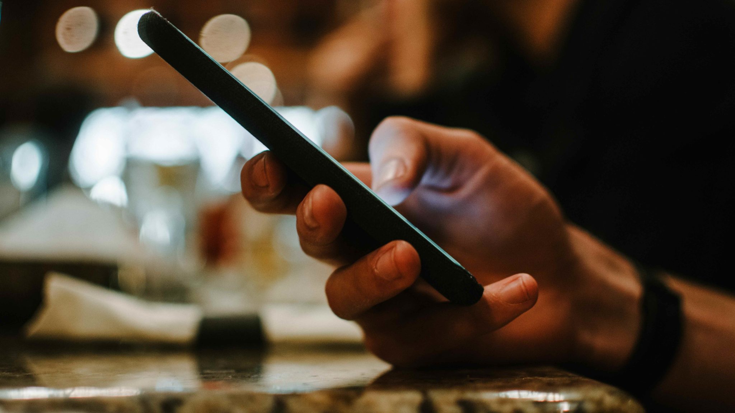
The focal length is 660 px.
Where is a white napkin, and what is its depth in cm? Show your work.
Pixel: (164, 320)
Edges: (37, 314), (358, 328)
Size in the image = √((358 − 37)² + (328 − 314)²) = 321 px
Actual size ≈ 16.5 cm
Depth = focal length × actual size ÷ size in the image = 660 × 16.5 ÷ 321 = 33.9 cm
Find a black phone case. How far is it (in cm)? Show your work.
Pixel: (305, 157)
Edges: (141, 19), (479, 298)
Size in the image = √((479 − 141)² + (298 − 19)²) = 438 px
Actual size ≈ 14.8 cm
Depth = focal length × actual size ÷ size in the image = 660 × 14.8 ÷ 438 = 22.3 cm
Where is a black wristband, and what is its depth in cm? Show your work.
Pixel: (652, 337)
Edges: (641, 394), (663, 282)
Size in the image = √((663 − 641)² + (394 − 282)²) = 114 px
Actual size ≈ 6.0 cm
Depth = focal length × actual size ÷ size in the image = 660 × 6.0 ÷ 114 = 34.7 cm
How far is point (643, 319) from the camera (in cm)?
35.0
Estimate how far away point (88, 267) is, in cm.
45.5
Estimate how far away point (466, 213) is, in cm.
34.3
